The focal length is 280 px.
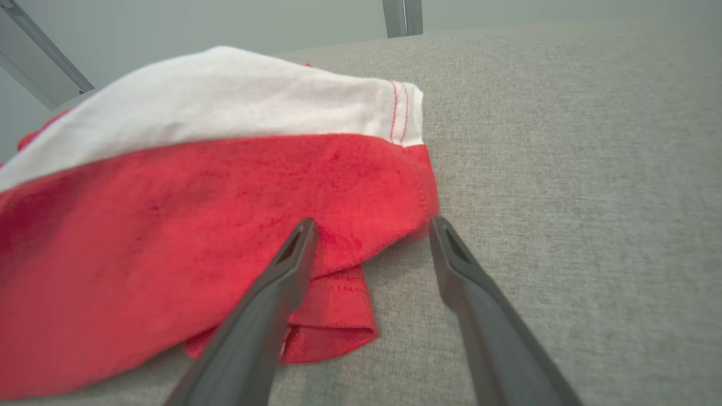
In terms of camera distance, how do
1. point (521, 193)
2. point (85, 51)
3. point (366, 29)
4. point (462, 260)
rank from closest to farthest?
1. point (462, 260)
2. point (521, 193)
3. point (366, 29)
4. point (85, 51)

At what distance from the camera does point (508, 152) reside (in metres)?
0.141

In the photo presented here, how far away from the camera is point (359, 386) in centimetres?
9.8

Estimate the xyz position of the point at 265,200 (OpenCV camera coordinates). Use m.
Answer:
(-0.046, -0.001, 0.135)

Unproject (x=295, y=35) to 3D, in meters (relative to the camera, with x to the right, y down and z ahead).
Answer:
(-0.134, -0.343, 0.566)

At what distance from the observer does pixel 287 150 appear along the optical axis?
0.140 metres

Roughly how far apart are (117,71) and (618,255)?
1.085m

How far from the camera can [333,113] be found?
0.484ft

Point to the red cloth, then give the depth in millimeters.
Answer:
(225,215), 135 millimeters

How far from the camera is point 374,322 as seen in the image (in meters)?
0.105

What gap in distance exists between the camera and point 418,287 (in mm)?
112

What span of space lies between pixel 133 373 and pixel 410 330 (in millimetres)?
122

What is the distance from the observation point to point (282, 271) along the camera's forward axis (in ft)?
0.265

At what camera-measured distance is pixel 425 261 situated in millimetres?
117

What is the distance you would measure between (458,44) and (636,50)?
0.116 metres

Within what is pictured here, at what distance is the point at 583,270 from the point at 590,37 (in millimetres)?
187

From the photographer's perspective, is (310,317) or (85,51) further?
(85,51)

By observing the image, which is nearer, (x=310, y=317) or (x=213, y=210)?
(x=310, y=317)
